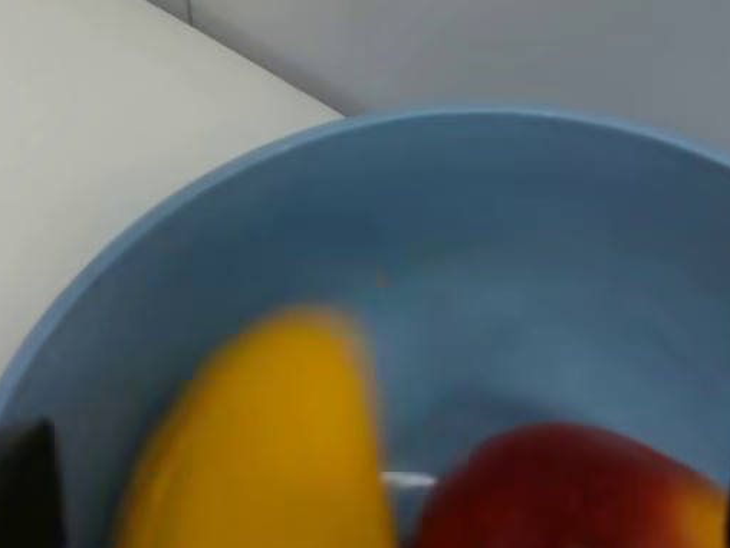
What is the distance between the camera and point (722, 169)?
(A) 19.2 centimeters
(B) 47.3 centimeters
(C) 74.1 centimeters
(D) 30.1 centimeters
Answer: (A) 19.2 centimeters
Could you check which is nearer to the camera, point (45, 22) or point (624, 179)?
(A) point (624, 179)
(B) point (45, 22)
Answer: (A) point (624, 179)
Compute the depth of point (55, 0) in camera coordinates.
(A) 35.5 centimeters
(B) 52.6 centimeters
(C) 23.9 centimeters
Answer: (A) 35.5 centimeters
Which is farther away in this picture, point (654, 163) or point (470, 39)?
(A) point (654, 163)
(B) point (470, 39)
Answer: (B) point (470, 39)
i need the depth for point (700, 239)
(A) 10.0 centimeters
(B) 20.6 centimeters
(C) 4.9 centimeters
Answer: (B) 20.6 centimeters
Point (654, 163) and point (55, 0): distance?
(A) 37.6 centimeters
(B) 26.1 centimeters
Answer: (B) 26.1 centimeters
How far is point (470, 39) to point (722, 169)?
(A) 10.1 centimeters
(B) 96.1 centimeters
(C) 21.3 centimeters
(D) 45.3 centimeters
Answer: (A) 10.1 centimeters
